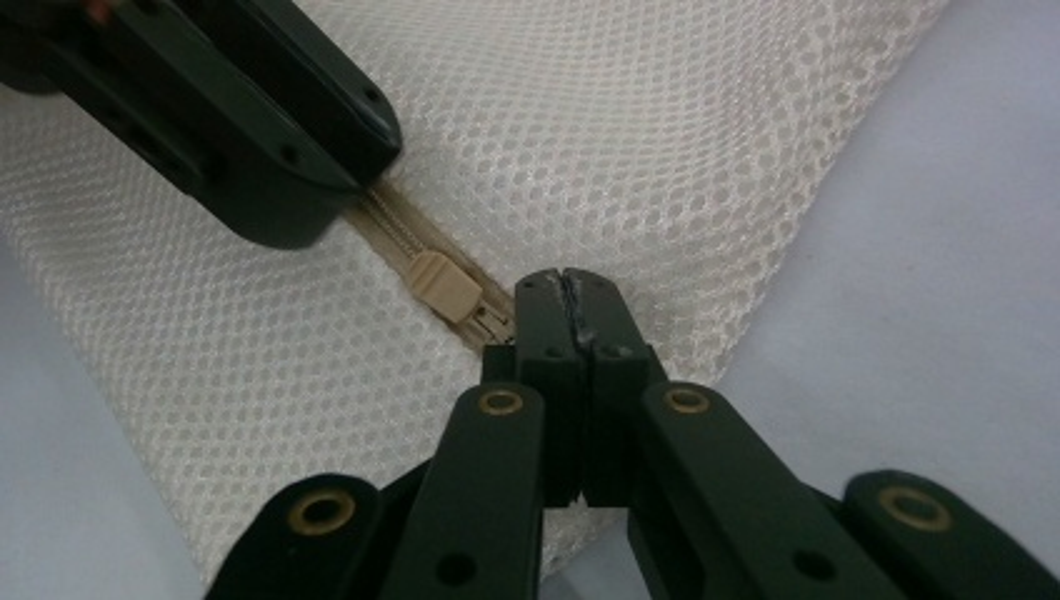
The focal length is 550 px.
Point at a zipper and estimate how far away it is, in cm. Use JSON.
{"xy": [451, 283], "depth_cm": 11.2}
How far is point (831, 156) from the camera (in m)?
0.112
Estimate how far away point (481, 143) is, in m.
0.118
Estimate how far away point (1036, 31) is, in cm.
12.4
